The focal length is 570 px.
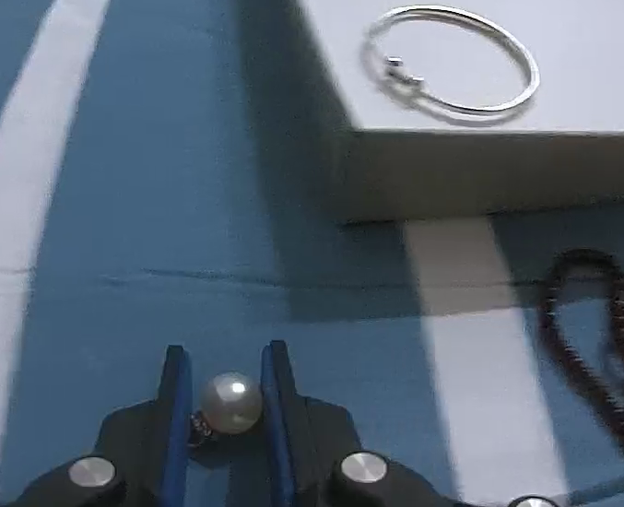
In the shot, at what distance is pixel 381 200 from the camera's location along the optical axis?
5.85 inches

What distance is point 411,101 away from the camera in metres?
0.188

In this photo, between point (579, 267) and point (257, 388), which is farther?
point (579, 267)

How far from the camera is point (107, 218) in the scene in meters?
0.151

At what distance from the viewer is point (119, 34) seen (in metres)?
0.208

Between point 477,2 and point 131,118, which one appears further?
point 477,2

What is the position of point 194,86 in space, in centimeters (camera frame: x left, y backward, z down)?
(4.0, -18.9, -5.8)

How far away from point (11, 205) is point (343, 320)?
4.02 inches

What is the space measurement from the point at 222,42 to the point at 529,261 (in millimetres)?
138

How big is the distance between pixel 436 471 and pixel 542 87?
155 millimetres

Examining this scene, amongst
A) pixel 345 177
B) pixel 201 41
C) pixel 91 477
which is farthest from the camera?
pixel 201 41

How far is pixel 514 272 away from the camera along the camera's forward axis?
0.152 meters

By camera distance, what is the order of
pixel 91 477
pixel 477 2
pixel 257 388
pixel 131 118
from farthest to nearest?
1. pixel 477 2
2. pixel 131 118
3. pixel 257 388
4. pixel 91 477

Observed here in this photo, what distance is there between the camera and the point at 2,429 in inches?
4.43

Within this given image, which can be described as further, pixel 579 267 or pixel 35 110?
pixel 35 110

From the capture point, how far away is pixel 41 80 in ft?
0.616

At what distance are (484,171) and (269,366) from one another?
0.252 ft

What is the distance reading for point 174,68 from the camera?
0.195 m

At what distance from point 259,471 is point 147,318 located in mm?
47

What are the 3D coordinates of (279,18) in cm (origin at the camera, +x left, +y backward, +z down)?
(1.1, -21.9, -9.6)

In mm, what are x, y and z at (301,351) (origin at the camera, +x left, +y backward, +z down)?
(2, -133, 23)

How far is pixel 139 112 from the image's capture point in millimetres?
179

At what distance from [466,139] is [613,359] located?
0.072m
